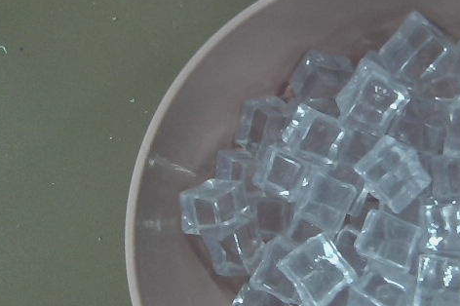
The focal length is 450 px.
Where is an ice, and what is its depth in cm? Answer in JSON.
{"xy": [391, 171], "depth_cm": 19.6}
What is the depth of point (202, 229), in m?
0.197
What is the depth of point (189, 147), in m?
0.187
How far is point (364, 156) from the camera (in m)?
0.198
